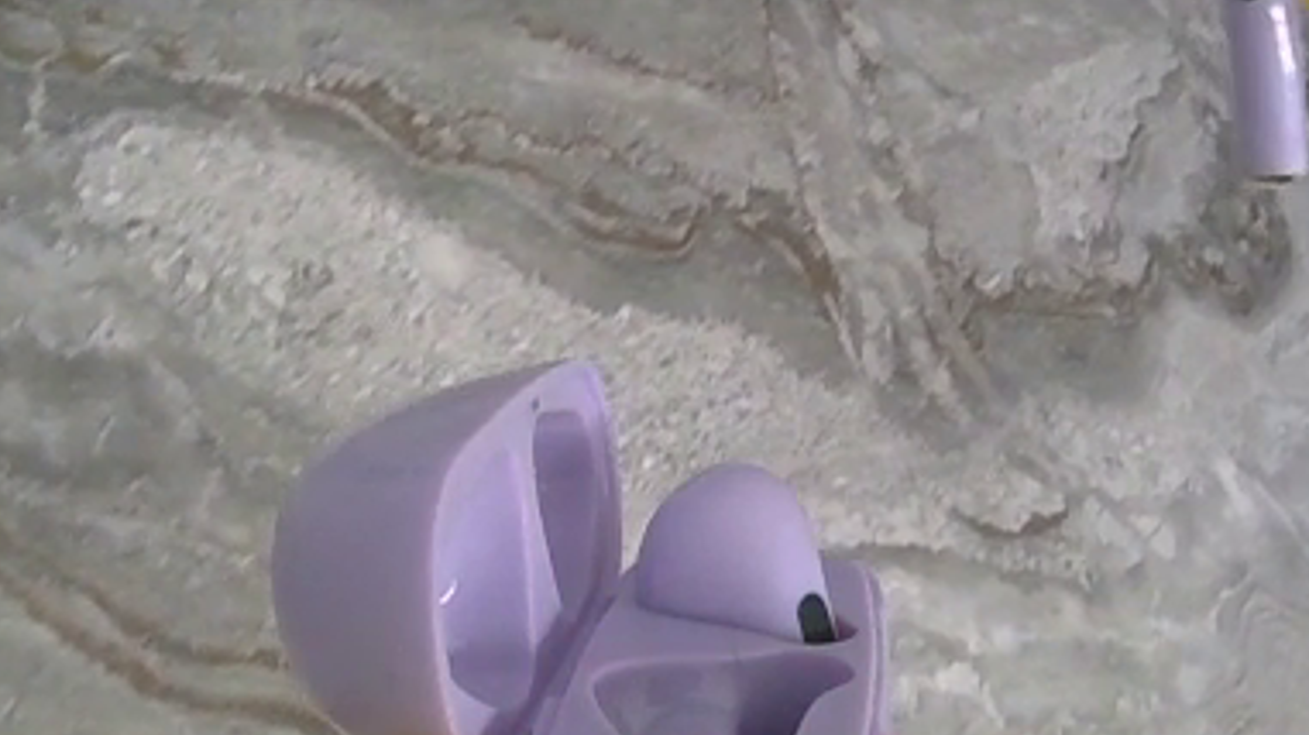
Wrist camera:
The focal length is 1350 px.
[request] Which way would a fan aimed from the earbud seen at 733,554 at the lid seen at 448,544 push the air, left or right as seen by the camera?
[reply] left
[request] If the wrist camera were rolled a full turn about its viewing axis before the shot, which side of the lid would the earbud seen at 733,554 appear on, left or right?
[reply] right
